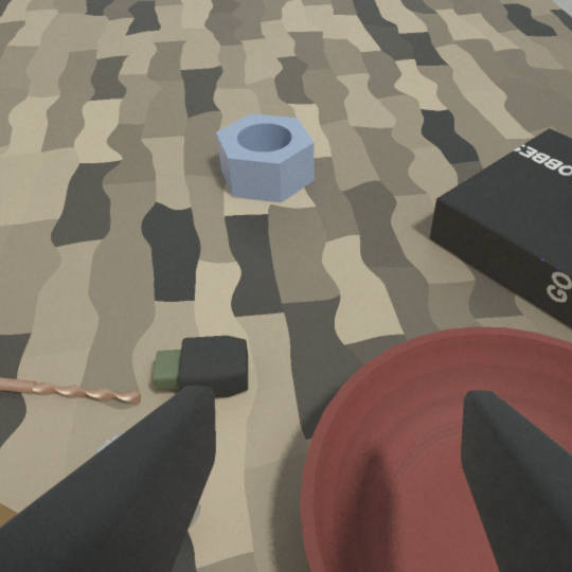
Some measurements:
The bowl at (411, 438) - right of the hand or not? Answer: yes
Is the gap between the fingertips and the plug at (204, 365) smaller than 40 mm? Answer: no
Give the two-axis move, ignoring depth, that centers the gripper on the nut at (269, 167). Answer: left 30 mm and up 54 mm
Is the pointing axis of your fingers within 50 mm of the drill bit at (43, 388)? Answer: no
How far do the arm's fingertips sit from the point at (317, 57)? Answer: 300 mm
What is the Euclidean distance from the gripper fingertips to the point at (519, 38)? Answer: 357 mm
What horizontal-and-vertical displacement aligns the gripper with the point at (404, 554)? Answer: right 17 mm and down 45 mm
